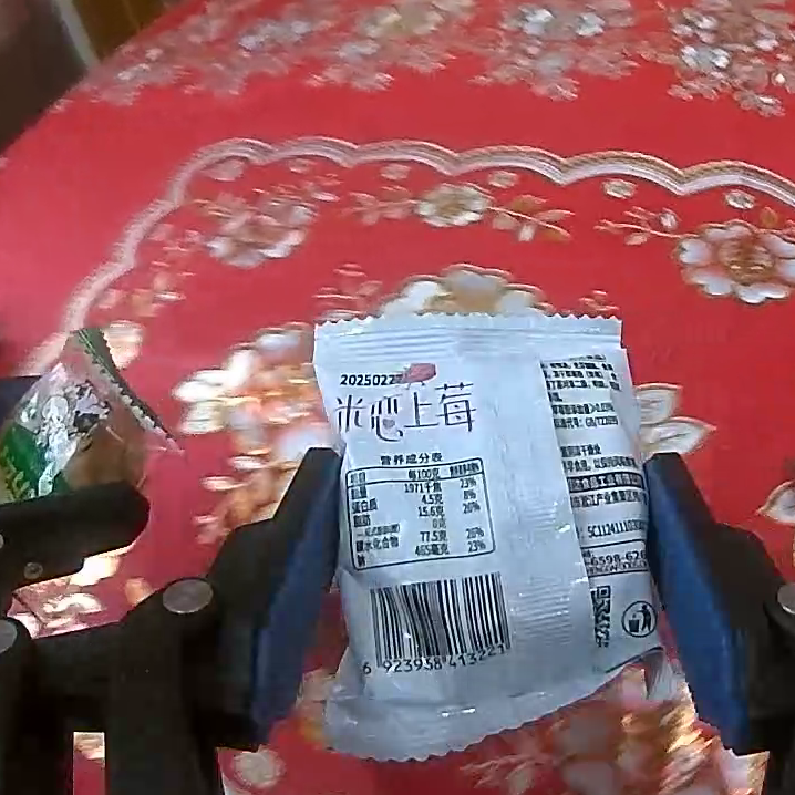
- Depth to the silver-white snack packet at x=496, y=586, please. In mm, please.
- 98 mm
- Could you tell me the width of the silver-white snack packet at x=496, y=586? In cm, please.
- 4.9 cm
